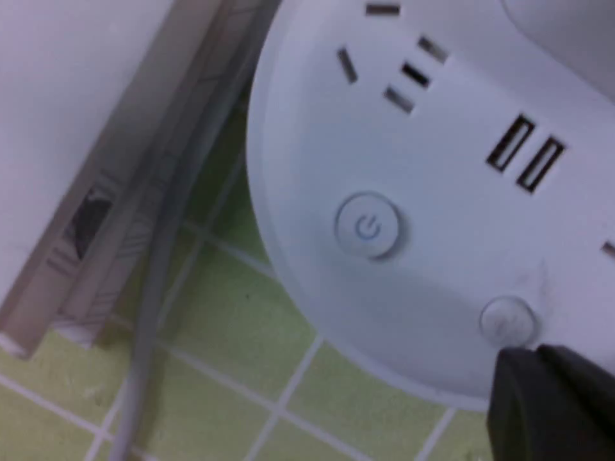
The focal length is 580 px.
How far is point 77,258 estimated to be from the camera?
0.519 feet

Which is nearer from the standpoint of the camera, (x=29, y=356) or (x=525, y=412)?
(x=525, y=412)

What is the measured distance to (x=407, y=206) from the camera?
141 millimetres

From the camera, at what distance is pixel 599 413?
0.288 ft

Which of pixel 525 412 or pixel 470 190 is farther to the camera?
pixel 470 190

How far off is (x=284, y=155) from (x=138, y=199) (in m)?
0.049

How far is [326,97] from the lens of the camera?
139mm

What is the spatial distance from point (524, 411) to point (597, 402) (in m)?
0.012

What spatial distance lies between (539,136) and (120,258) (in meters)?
0.123

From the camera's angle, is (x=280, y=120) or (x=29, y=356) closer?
(x=280, y=120)

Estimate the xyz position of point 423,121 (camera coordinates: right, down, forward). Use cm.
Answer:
(2.7, -2.6, 13.7)

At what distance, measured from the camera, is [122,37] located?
0.134 m

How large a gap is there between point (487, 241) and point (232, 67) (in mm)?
84

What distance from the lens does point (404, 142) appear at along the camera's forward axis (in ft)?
0.453

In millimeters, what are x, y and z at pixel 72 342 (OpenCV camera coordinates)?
(-77, 37, 193)

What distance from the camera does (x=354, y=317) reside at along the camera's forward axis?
15.0 cm

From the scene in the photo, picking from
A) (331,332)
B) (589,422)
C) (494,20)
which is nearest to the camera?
(589,422)

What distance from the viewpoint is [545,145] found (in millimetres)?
135

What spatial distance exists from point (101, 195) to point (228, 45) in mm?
52

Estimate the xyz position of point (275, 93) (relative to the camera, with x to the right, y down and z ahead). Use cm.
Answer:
(-0.8, -3.3, 14.1)

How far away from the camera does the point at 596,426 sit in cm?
8.6

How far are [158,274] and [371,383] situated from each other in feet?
0.249

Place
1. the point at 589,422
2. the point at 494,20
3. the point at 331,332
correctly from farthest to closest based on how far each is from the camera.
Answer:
1. the point at 331,332
2. the point at 494,20
3. the point at 589,422
